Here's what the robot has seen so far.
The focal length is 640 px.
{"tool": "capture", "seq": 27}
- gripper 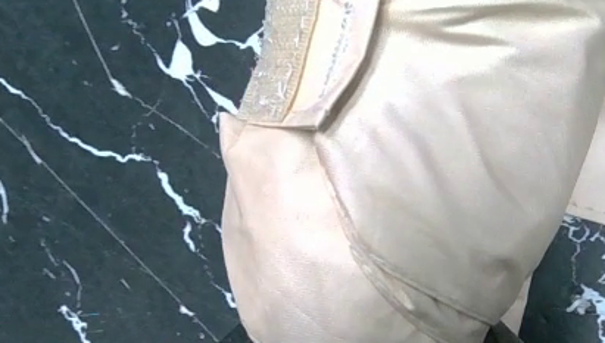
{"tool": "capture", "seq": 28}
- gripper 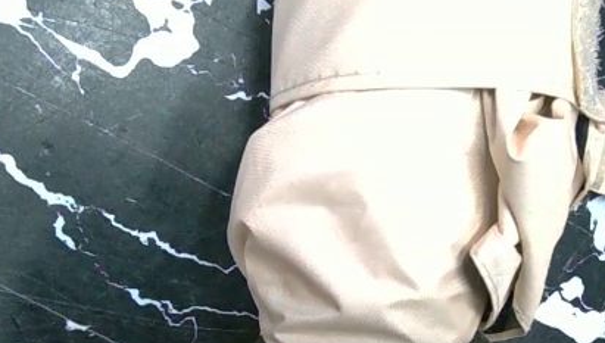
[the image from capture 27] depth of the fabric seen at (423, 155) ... 0.098 meters
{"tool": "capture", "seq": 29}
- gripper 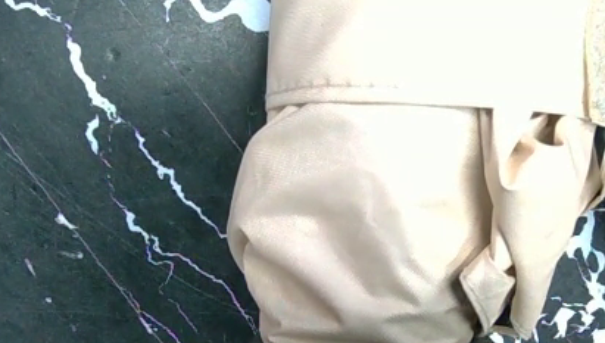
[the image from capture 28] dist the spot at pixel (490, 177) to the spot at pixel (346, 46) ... 0.033 meters
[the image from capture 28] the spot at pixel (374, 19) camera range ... 0.108 meters
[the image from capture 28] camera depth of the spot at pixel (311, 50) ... 0.113 meters
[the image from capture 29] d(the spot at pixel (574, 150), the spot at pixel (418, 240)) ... 0.031 meters
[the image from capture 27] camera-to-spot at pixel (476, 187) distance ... 0.099 meters
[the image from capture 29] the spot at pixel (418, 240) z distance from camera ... 0.102 meters
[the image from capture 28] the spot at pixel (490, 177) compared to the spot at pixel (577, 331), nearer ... The spot at pixel (490, 177)
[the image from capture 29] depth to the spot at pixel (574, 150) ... 0.104 meters
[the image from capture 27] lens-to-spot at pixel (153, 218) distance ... 0.179 meters
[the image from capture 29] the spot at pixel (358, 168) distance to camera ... 0.102 meters
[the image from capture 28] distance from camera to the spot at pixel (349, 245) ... 0.105 meters
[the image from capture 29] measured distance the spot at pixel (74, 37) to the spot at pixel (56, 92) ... 0.012 meters
